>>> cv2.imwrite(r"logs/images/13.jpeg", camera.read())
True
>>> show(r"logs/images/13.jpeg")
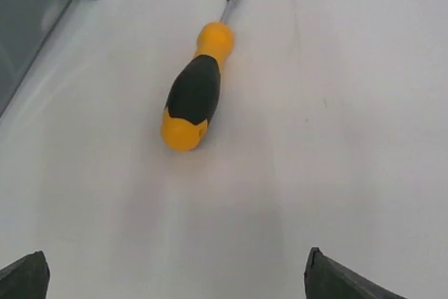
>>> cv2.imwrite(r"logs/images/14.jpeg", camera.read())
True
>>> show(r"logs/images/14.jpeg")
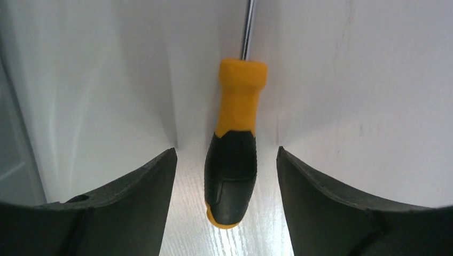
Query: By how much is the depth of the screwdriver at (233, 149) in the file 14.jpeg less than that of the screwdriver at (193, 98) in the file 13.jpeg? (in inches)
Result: 6.0 inches.
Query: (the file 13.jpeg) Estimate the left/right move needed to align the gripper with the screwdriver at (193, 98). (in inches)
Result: Right 0.4 inches.
